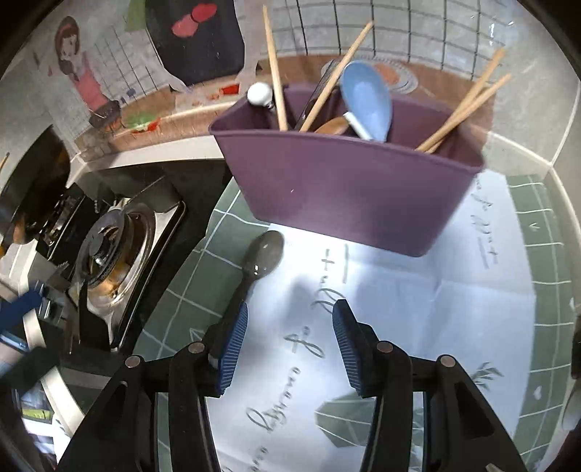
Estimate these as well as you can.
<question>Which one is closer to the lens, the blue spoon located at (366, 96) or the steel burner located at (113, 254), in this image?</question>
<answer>the blue spoon</answer>
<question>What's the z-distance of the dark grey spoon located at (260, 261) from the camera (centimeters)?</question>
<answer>20 cm</answer>
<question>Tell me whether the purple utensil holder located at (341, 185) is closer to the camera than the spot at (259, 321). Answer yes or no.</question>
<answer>yes</answer>
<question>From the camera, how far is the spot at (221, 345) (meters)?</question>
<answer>0.08 m</answer>
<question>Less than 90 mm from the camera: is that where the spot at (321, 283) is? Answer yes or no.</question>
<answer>no</answer>
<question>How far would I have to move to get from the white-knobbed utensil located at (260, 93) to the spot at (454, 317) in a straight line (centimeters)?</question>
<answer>25 cm</answer>
